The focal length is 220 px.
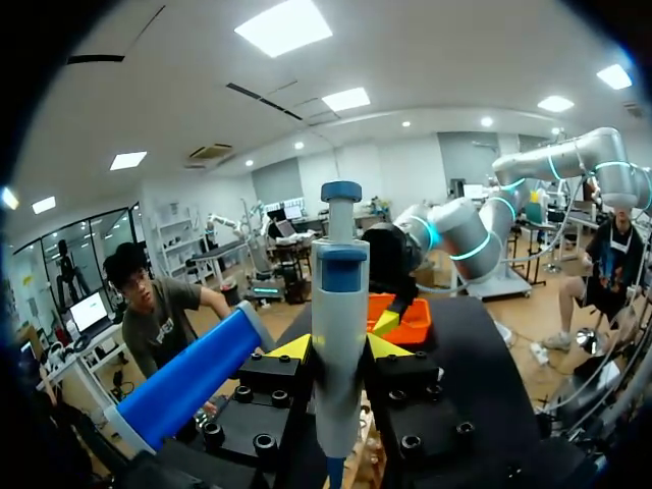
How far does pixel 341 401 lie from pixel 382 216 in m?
3.932

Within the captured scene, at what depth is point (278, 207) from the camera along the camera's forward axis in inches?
235.94

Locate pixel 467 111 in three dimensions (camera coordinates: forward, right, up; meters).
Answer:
(2.707, 2.340, 2.560)

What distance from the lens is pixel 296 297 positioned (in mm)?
2637

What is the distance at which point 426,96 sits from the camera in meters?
2.483

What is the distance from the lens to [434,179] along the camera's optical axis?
180.40 inches

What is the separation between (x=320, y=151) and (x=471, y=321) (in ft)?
18.314

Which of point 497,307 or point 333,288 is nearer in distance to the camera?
point 333,288

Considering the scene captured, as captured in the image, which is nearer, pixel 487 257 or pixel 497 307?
pixel 487 257

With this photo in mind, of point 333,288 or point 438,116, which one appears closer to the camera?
point 333,288

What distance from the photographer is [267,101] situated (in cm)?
217.7

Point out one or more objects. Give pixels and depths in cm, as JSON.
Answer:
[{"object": "pipette", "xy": [338, 317], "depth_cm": 8.5}]

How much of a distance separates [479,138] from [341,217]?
600.2cm

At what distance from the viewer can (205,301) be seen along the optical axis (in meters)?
0.968

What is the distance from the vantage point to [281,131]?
11.378 feet

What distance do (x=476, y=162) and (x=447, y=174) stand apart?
89.5cm

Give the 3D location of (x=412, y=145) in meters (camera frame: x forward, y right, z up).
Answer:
(4.465, 1.806, 2.607)

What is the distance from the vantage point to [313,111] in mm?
2848
